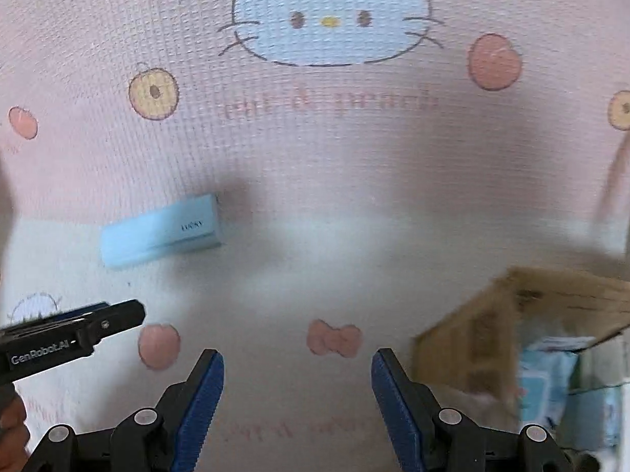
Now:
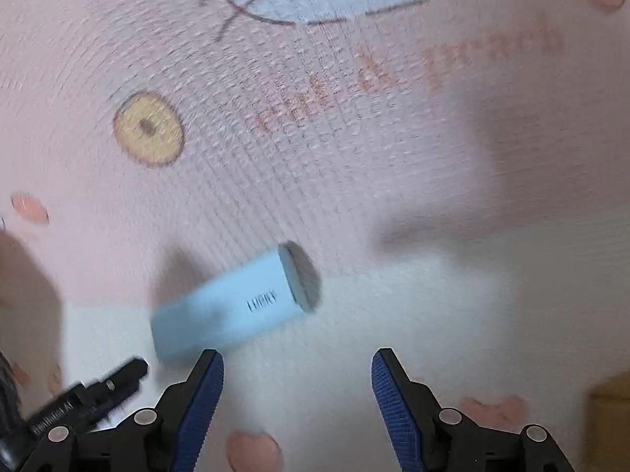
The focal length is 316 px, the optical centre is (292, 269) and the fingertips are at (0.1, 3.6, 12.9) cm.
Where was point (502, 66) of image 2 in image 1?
[387, 112]
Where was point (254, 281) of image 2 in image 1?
[189, 215]
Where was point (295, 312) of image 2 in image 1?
[213, 242]
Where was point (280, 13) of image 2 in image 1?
[261, 51]
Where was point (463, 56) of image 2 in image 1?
[361, 102]
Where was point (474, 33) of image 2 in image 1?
[372, 90]
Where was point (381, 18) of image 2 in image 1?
[317, 69]
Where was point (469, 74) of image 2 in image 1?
[363, 113]
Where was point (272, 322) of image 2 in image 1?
[195, 245]
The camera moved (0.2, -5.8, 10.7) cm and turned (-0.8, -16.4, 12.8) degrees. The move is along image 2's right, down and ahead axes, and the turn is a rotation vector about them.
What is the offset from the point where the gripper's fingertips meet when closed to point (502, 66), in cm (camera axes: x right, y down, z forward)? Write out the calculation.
In image 1: (387, 112)
Lens distortion: too large to triangulate
Estimated depth ≈ 12.1 cm
Right of the camera ≈ 11.9 cm
Down from the camera ≈ -11.5 cm
From the fingertips = (right, down, depth) − fingertips = (11.9, -11.5, 12.1) − (0.1, 3.6, 12.9) = (11.8, -15.1, -0.8) cm
Between the fingers? no
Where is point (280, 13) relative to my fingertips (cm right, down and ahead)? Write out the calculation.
In image 1: (261, 51)
Lens distortion: too large to triangulate
Estimated depth ≈ 13.2 cm
Right of the camera ≈ -0.7 cm
Down from the camera ≈ -14.2 cm
From the fingertips = (right, down, depth) − fingertips = (-0.7, -14.2, 13.2) − (0.1, 3.6, 12.9) = (-0.8, -17.8, 0.3) cm
Between the fingers? no
